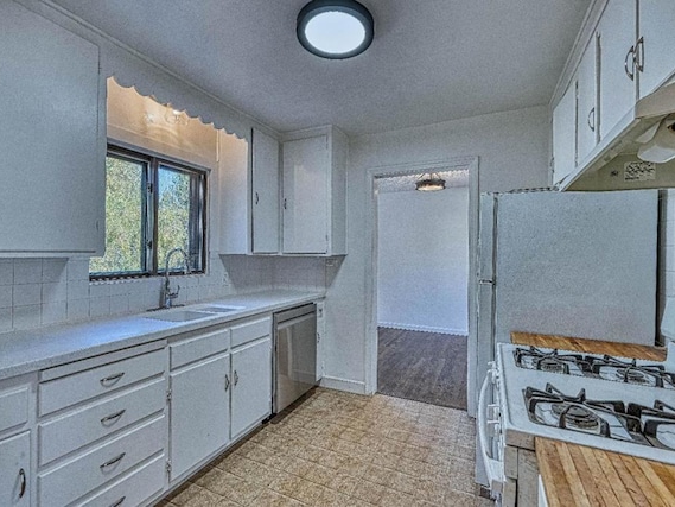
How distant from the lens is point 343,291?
328cm

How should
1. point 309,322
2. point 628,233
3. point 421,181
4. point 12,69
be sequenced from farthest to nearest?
point 421,181
point 309,322
point 628,233
point 12,69

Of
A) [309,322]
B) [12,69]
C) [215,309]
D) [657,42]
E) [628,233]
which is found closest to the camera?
[657,42]

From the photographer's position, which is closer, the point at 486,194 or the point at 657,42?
the point at 657,42

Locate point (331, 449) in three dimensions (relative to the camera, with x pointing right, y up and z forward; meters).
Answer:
(-0.04, -1.30, 2.27)

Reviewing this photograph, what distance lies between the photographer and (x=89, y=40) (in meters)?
1.66

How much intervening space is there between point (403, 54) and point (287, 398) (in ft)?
8.36

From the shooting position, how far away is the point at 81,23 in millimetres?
1625

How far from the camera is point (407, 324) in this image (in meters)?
5.67

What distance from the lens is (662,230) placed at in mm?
1636

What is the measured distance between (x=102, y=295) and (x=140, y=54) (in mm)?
1397

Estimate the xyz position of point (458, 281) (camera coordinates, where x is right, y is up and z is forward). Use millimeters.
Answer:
(1888, -443, 5336)

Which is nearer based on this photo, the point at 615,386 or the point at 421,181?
the point at 615,386

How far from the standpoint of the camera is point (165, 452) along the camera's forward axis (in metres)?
1.75

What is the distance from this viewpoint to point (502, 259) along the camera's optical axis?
6.23ft

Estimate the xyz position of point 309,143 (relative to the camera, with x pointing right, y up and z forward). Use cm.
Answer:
(-25, 99, 306)

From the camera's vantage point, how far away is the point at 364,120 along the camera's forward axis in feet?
9.33

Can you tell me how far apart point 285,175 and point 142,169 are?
1.18m

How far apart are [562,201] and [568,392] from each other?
1.05 meters

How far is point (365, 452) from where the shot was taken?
7.34 ft

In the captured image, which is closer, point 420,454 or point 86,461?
point 86,461

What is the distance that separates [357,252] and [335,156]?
2.94ft

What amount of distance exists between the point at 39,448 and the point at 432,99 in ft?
9.18
